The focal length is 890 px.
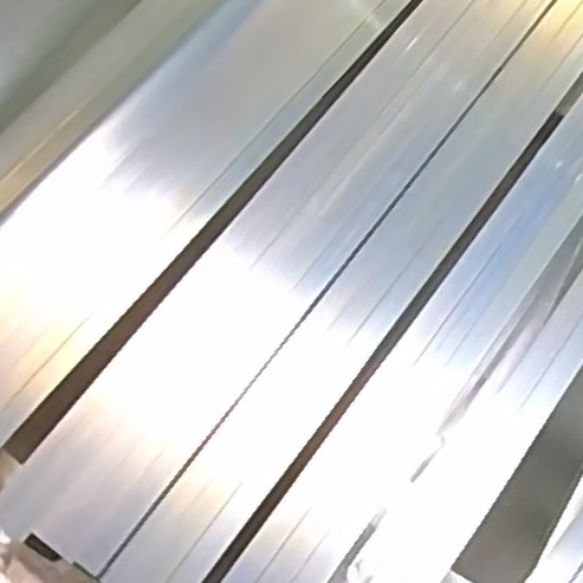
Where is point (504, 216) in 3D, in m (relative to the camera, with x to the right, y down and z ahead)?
(0.174, -0.061, 0.735)

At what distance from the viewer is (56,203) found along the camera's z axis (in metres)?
0.786

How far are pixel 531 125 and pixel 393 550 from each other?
38.5cm

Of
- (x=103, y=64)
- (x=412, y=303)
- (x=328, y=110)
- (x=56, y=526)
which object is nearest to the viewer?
(x=56, y=526)

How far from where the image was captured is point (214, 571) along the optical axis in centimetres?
61.7

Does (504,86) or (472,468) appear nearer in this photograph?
(472,468)

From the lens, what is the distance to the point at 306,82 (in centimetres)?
80.3

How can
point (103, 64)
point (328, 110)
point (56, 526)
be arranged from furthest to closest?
1. point (103, 64)
2. point (328, 110)
3. point (56, 526)

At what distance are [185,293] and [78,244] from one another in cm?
10.3

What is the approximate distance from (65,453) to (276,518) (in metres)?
0.167

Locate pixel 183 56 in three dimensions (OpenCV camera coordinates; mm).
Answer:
(-107, -234, 900)

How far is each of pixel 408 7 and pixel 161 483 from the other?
0.493 metres

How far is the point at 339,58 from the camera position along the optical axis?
814mm

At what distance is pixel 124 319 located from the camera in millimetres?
708

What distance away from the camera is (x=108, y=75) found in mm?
874

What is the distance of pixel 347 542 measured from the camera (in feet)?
2.048

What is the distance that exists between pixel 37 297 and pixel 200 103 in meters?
0.235

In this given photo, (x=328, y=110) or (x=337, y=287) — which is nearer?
(x=337, y=287)

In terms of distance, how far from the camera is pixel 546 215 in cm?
73.6

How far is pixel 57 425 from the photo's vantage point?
2.204 ft

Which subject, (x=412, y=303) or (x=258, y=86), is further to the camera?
(x=258, y=86)

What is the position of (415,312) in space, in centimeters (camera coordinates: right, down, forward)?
(9.7, 1.7, 70.0)

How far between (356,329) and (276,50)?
287 mm
